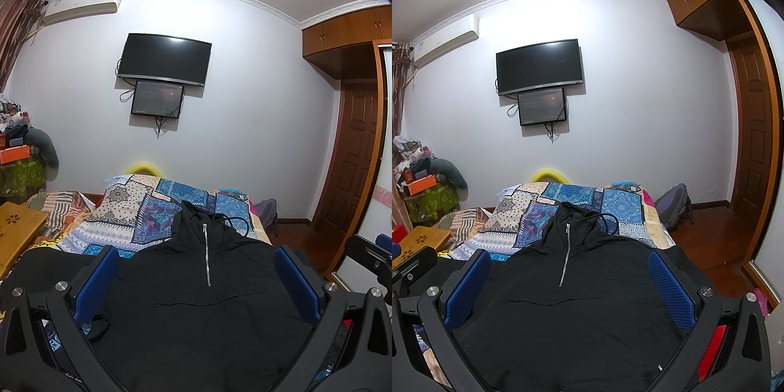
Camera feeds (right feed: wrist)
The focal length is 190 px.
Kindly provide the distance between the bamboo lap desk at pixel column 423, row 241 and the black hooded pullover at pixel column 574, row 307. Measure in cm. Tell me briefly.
The distance is about 88 cm.
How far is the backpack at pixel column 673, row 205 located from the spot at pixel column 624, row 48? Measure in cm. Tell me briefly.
About 146 cm, straight-line.
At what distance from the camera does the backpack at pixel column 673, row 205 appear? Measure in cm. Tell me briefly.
It's 150 cm away.
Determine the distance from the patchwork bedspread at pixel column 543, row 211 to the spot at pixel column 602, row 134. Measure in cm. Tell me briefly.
approx 102 cm
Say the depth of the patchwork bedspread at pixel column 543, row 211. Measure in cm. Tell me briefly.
Roughly 80 cm.
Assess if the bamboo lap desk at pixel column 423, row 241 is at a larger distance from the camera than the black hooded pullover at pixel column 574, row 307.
yes
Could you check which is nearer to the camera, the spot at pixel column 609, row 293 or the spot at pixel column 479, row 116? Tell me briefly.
The spot at pixel column 609, row 293 is closer.
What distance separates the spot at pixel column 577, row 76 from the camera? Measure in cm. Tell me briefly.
It's roughly 129 cm from the lens.
